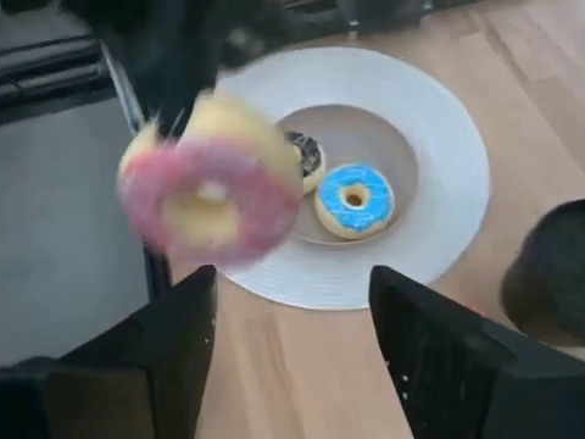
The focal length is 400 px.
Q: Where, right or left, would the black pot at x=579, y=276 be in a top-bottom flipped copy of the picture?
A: Right
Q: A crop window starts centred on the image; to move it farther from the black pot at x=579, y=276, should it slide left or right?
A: Left
